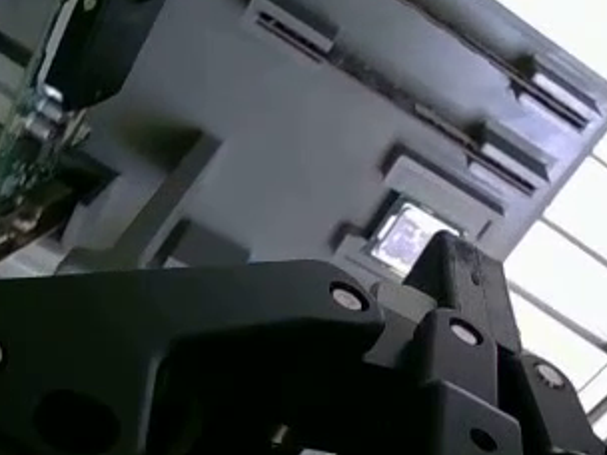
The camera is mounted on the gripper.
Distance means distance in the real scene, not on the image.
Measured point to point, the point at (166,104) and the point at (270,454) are 28.5 cm apart.
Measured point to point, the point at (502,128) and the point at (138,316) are 28.7 cm apart.
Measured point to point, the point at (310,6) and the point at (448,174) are 9.4 cm apart.
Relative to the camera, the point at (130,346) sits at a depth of 8.5 cm.
